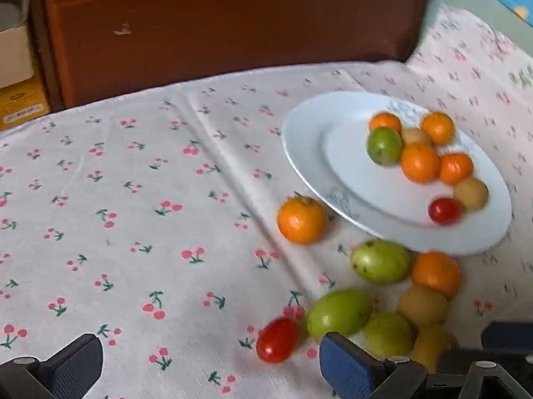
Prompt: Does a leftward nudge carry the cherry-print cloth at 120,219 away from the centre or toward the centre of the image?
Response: Away from the centre

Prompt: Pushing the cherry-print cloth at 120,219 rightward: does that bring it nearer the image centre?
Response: Yes

